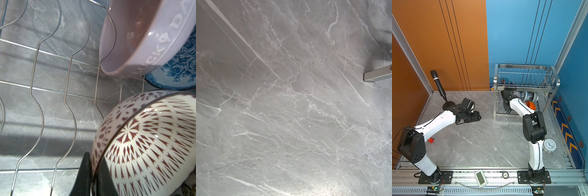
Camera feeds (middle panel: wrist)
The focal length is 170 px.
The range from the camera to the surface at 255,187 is 7.7 inches.
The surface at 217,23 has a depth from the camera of 7.6 inches.
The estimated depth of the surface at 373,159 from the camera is 9.1 inches.
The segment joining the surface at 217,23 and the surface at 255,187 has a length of 6.6 inches.
